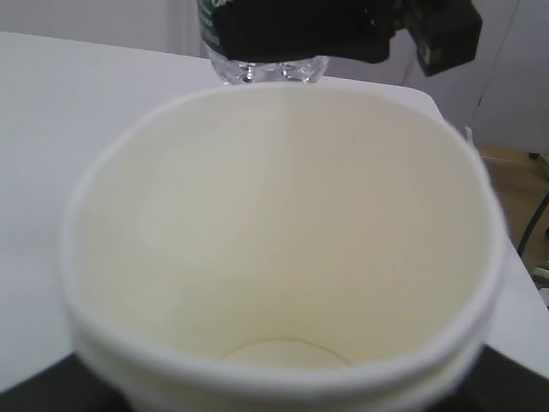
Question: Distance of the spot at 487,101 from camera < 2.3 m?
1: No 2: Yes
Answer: 2

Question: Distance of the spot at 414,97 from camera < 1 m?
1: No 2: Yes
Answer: 2

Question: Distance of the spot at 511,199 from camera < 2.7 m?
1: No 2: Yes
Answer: 2

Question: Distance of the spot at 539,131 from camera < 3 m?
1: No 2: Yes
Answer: 2

